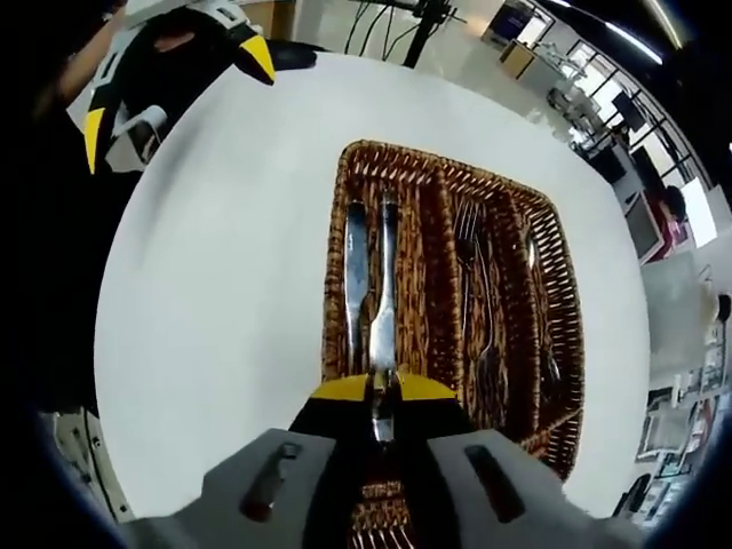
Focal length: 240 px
Query: So how far away from us is the knife seen at [386, 286] in this picture?
Result: 19.6 cm.
Query: The spot at pixel [463, 340] or the spot at pixel [486, 79]: which one is nearer the camera?
Result: The spot at pixel [463, 340].
Query: The spot at pixel [323, 217] — depth?
Result: 21.2 cm.
Query: Identify whichever of the spot at pixel [318, 263] and the spot at pixel [324, 124] lies farther from the camera.
Result: The spot at pixel [324, 124].
Query: If I'm looking through this camera, how far away is the spot at pixel [335, 95]?
Result: 28.2 cm.
Query: Estimate the camera's range to the spot at pixel [400, 236].
Result: 21.7 cm.
